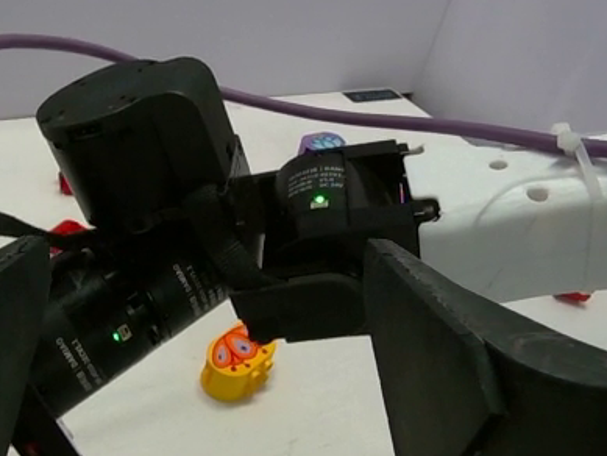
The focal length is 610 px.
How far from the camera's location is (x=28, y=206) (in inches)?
22.79

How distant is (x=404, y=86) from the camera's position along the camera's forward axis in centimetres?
107.5

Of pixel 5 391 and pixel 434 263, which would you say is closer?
pixel 5 391

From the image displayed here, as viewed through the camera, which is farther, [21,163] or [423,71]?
[423,71]

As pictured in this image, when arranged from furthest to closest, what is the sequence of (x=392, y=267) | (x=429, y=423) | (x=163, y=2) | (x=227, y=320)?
(x=163, y=2), (x=227, y=320), (x=392, y=267), (x=429, y=423)

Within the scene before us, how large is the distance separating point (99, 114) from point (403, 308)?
144mm

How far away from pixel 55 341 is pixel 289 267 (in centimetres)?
9.7

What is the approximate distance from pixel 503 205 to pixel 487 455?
0.17 meters

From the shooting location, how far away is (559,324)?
66.1 cm

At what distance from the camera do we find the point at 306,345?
0.54m

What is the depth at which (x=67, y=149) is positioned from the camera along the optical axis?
8.66 inches

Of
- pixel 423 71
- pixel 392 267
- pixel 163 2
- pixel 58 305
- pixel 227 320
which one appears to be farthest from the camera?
pixel 423 71

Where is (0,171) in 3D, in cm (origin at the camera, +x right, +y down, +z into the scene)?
(-31.9, -5.9, 60.9)

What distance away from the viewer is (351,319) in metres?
0.25

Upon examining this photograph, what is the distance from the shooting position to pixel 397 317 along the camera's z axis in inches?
4.84

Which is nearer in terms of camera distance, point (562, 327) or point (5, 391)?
point (5, 391)

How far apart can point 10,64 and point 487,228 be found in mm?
593

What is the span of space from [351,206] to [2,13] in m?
0.54

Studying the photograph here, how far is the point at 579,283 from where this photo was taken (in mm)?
263

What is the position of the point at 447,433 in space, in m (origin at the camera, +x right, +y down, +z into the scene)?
(0.021, 0.031, 0.098)

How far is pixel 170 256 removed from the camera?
0.848ft

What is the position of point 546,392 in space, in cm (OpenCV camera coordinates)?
(2.5, 1.7, 6.9)

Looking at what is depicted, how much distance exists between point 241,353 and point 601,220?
0.976 feet
